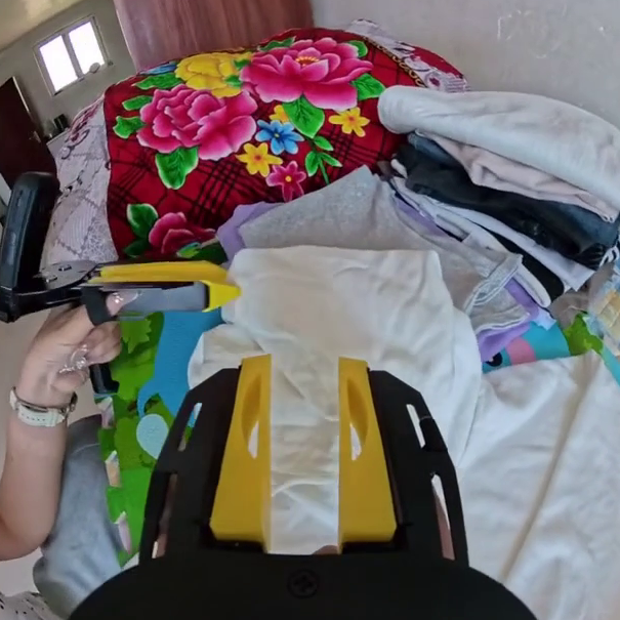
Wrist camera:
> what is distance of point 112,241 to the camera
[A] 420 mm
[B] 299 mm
A
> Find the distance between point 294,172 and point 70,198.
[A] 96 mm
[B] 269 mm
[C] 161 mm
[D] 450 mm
D
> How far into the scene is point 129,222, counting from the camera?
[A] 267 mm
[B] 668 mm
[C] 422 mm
C
